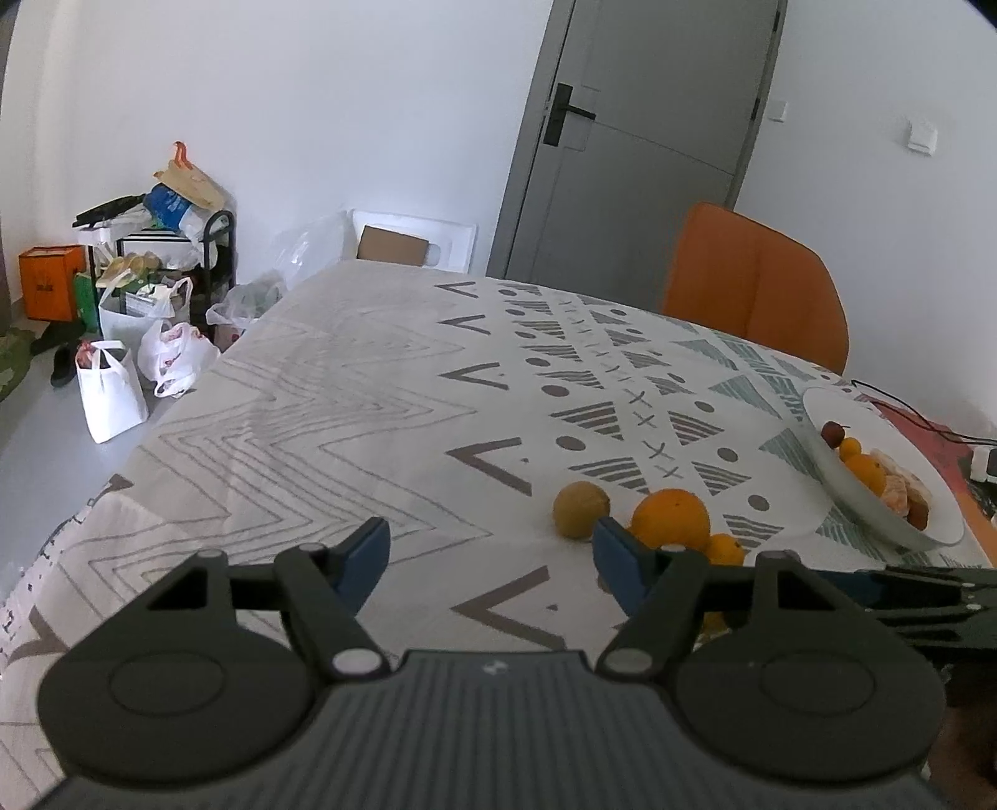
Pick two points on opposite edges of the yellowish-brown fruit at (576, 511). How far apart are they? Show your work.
Physical span: about 2.8 cm
Edges: (558, 533), (599, 486)
Span in the image = sqrt((599 - 558)^2 + (533 - 486)^2) = 62 px
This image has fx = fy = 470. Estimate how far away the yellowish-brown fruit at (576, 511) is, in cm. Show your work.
Depth = focal length * physical span / span in the image = 470 * 2.8 / 62 = 21.2 cm
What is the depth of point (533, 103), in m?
1.319
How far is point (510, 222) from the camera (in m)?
1.566
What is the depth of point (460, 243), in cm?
158.5
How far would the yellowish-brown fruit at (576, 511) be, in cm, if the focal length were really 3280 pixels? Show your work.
Depth = focal length * physical span / span in the image = 3280 * 2.8 / 62 = 148.1 cm
